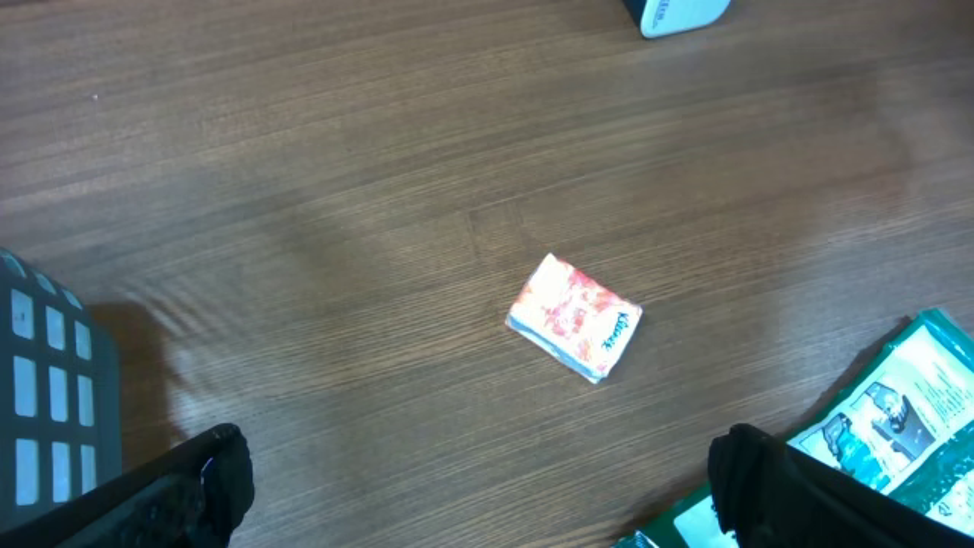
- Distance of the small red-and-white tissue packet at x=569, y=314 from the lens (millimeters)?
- 316 millimetres
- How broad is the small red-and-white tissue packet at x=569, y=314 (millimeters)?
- 74 millimetres
